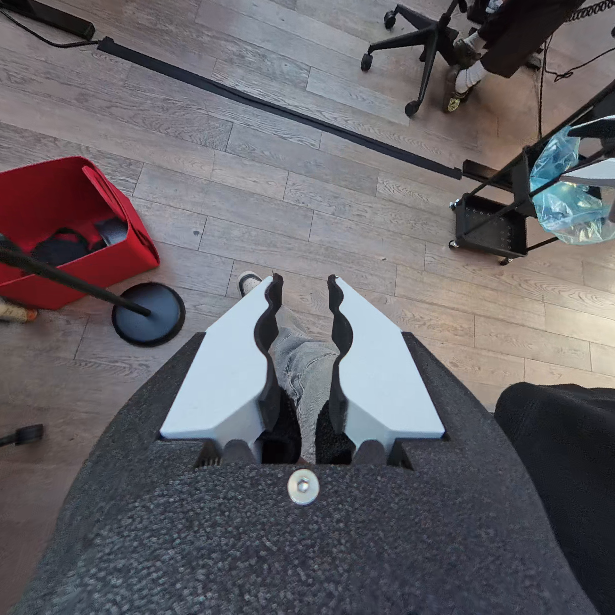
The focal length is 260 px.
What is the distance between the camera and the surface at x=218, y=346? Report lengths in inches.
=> 3.5 in
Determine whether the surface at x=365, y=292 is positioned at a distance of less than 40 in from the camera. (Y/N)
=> N
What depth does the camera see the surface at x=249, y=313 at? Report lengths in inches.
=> 4.1 in
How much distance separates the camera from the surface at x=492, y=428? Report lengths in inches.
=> 2.5 in
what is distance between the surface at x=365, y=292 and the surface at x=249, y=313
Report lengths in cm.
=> 114.5 cm
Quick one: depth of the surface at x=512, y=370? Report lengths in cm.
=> 129.9 cm
